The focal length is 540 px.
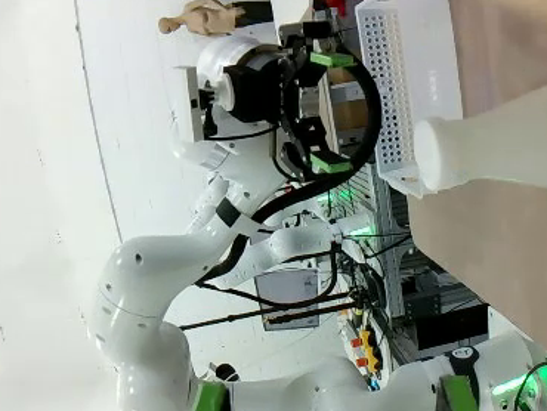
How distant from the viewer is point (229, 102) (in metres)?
0.53

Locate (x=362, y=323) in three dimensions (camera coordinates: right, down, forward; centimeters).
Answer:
(36.8, 48.2, 215.5)

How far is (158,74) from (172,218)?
114.8cm

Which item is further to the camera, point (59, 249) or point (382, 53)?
point (59, 249)

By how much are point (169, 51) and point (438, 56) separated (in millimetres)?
3663

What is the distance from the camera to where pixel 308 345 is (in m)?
4.14

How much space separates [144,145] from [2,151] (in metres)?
1.18

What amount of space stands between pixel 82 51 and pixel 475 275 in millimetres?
3870

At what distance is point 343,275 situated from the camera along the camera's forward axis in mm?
2241

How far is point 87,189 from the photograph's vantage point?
4.14m

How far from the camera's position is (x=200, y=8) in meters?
3.92

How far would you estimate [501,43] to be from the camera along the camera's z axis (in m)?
0.53

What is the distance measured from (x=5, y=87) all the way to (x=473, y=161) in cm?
430.2

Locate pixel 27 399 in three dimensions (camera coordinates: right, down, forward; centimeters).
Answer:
(-224.4, 167.4, 425.8)

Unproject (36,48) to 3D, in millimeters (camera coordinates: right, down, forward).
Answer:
(-1859, -1264, 3833)

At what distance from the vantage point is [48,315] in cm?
429.3

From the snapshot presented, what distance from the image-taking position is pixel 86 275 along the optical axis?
4.28 metres

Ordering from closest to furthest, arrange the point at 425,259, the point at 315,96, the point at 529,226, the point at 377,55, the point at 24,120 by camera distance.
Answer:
the point at 315,96
the point at 529,226
the point at 377,55
the point at 425,259
the point at 24,120

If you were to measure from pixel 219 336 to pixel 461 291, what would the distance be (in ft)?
8.39

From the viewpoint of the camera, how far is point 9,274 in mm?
4160

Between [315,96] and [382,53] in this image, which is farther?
[382,53]

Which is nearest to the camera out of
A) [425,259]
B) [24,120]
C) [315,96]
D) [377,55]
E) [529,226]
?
[315,96]

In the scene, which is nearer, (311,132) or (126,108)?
(311,132)
